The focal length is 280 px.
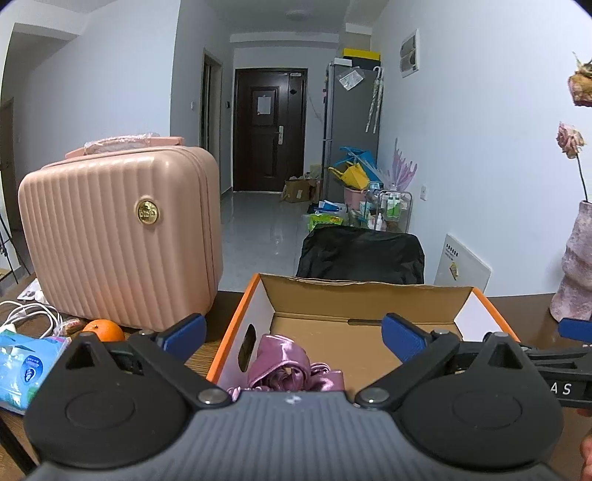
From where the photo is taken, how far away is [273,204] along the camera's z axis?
396.7 centimetres

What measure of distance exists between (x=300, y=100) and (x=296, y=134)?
57.1 cm

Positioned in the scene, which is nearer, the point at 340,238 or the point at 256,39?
the point at 340,238

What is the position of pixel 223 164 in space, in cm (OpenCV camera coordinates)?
(-107.7, -125.3, 395.4)

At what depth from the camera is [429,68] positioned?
4.402 feet

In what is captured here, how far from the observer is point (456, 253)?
1.177 meters

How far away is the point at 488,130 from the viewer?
88.4 centimetres

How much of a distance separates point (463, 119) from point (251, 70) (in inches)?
152.07

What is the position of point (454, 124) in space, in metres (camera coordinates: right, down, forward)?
(0.837, -0.646, 1.173)

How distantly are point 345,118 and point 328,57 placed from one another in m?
2.097

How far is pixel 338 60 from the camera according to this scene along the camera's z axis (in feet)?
7.549

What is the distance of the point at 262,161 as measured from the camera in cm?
442.6

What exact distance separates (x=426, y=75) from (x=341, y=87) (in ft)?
3.852

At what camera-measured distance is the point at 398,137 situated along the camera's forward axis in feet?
6.675

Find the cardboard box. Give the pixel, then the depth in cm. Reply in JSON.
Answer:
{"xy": [366, 296], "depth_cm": 37.1}

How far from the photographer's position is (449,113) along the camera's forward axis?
119.9cm

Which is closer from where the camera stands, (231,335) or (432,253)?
(231,335)

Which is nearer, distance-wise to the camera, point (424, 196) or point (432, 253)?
point (432, 253)
